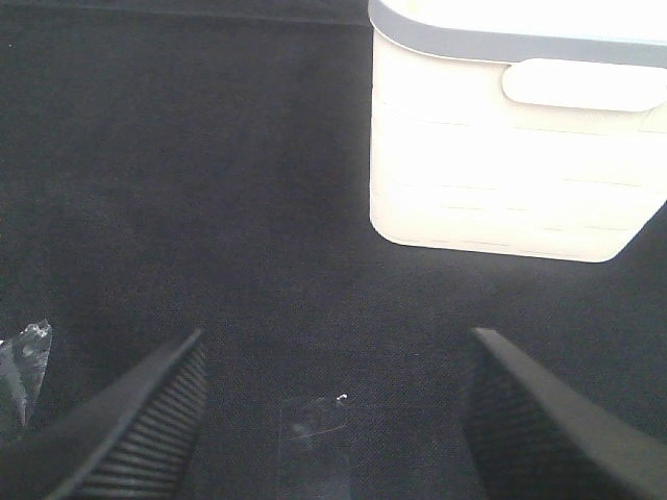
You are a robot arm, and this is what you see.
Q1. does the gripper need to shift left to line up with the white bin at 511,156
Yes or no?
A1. no

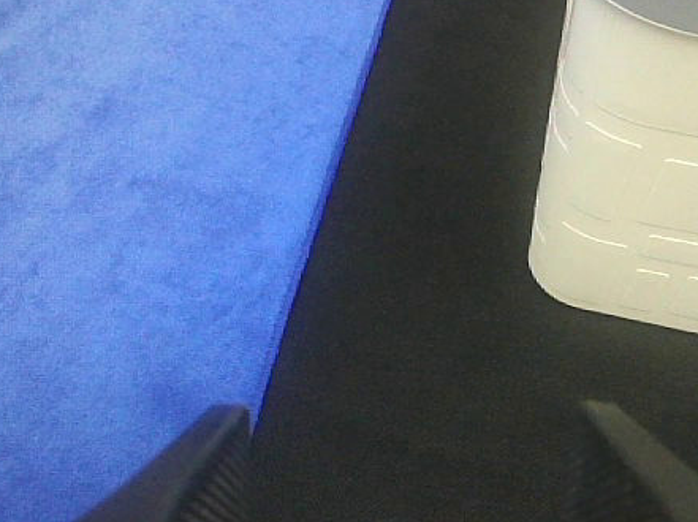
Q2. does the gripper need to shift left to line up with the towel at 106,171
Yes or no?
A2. yes

